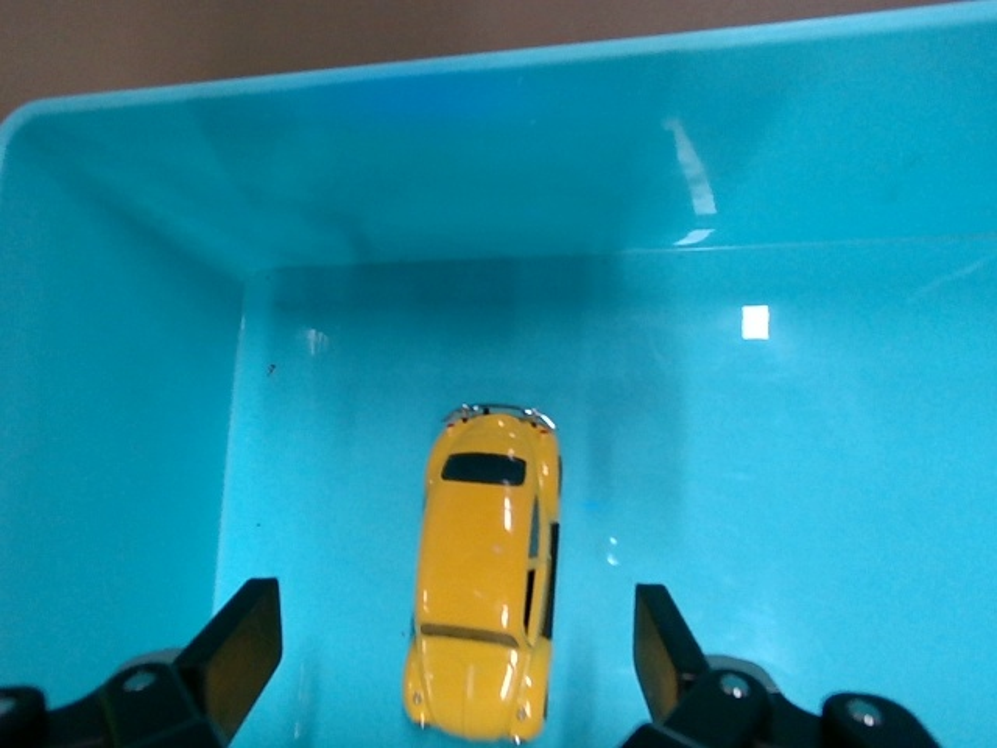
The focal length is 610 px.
The side-to-side move that centers the gripper on the car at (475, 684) is 0.3 centimeters to the right.
The range from the camera to the bin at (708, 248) is 22.5 centimeters.
The car lies ahead of the gripper tips, along the gripper axis, by 1.2 centimeters.
The bin lies to the gripper's right.
